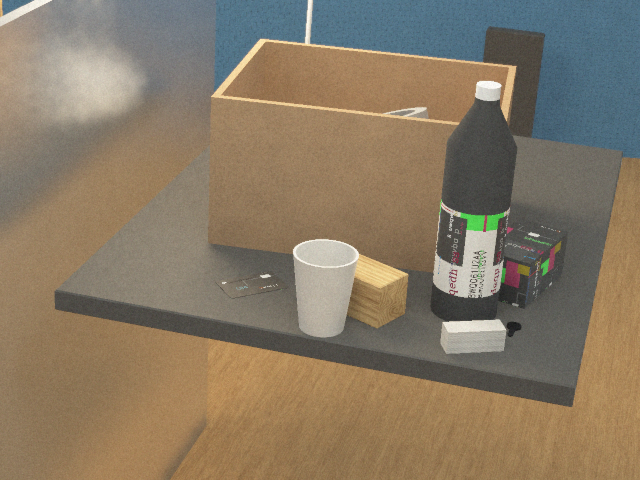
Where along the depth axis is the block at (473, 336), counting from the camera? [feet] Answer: Around 5.3 feet.
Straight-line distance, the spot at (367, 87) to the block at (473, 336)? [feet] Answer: Around 1.9 feet.
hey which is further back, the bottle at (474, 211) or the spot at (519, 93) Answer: The spot at (519, 93).
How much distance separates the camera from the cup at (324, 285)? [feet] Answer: Around 5.3 feet.
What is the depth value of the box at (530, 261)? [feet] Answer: Around 5.7 feet.
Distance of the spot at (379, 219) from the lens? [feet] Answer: Around 6.0 feet.
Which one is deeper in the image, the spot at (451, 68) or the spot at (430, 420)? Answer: The spot at (430, 420).
